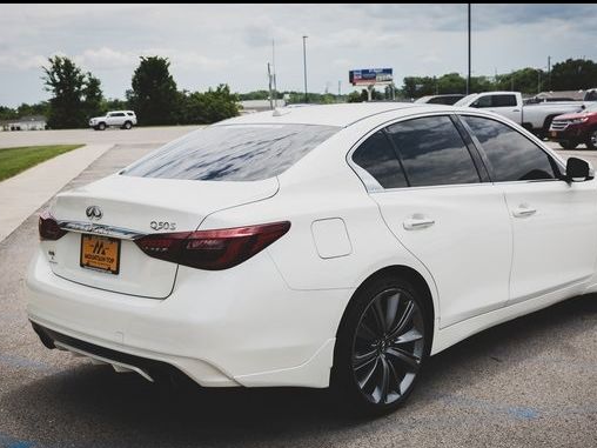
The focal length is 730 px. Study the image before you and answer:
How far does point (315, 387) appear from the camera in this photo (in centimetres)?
341

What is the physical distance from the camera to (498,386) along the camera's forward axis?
4.18 m

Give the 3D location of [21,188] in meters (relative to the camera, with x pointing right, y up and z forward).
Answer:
(-5.71, 0.72, 15.29)

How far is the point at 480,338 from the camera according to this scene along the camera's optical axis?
512 cm

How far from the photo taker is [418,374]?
3933 millimetres

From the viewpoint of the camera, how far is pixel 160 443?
3527mm

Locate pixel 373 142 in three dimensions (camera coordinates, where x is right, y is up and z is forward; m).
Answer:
(0.41, 0.44, 3.99)

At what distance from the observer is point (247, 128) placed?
4406 mm

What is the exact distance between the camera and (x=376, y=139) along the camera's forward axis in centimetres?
401

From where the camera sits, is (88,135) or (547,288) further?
(88,135)

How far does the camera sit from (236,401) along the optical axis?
402 cm

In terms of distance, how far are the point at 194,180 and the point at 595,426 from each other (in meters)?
2.36

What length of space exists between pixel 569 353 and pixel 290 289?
237 cm

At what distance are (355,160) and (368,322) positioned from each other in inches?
33.6

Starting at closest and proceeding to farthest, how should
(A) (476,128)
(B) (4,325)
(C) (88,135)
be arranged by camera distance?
(A) (476,128)
(B) (4,325)
(C) (88,135)

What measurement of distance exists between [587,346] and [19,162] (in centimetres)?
1998

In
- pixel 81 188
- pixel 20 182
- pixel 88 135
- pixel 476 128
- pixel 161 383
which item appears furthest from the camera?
pixel 88 135

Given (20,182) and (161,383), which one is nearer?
(161,383)

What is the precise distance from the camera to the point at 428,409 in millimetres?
3874

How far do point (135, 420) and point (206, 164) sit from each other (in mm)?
1399

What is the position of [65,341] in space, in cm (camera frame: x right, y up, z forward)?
(-115, -58, 363)

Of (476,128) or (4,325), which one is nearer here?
(476,128)

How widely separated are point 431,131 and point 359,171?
0.77m
